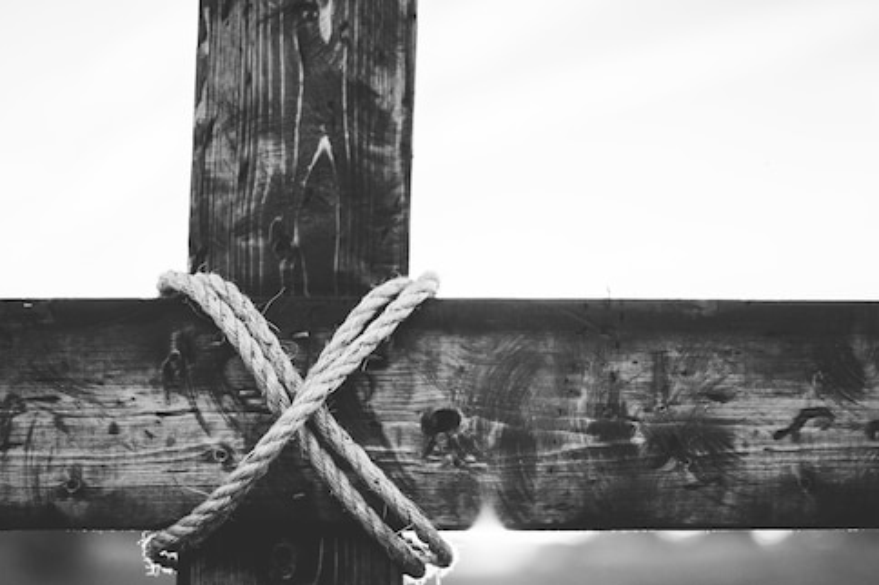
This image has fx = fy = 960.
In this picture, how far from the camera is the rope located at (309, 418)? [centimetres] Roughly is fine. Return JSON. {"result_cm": 61}
